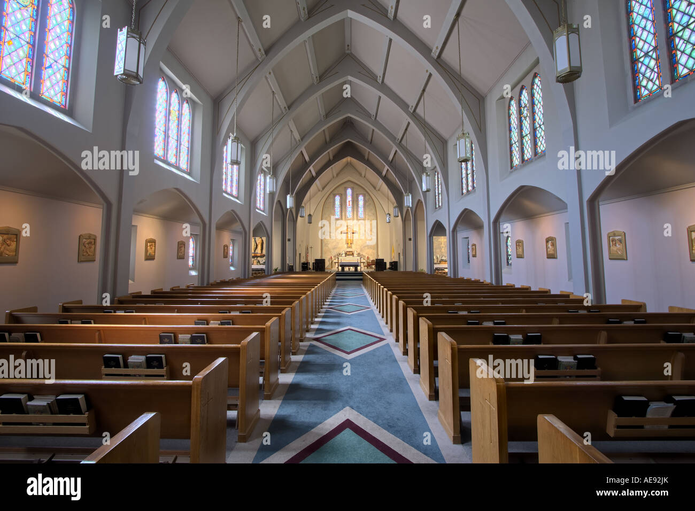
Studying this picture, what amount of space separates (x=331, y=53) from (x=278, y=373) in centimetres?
1142

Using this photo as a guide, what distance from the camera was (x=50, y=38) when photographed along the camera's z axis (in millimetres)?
4555

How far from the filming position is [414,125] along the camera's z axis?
12641 millimetres

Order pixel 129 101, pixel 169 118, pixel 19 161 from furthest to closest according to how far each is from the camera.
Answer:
pixel 169 118
pixel 129 101
pixel 19 161

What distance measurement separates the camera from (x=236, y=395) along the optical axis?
2.52 metres

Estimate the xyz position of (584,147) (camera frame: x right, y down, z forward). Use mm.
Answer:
(4288, -1953, 5508)

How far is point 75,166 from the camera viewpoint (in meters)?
4.64

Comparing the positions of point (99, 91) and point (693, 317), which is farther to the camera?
point (99, 91)

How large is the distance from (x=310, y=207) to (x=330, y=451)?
21.9 metres

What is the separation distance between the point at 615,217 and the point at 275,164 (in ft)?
42.7

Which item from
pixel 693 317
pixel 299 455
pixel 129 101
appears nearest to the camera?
pixel 299 455

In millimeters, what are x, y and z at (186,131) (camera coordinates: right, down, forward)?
(-4295, -3323, 8125)

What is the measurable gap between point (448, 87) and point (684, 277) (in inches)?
275

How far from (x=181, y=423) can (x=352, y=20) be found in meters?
11.9

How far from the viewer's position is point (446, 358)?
2.38 meters

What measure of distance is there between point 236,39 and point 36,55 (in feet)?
14.6

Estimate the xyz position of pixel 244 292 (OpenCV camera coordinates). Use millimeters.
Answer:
(-2057, 743, 6074)

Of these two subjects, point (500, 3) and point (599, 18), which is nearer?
point (599, 18)

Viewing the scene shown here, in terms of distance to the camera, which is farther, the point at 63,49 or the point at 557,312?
the point at 63,49

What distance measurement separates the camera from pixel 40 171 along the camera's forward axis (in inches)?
188

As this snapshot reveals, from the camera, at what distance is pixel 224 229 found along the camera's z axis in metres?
12.4

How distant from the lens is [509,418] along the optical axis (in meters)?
1.63

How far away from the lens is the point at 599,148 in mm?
5148
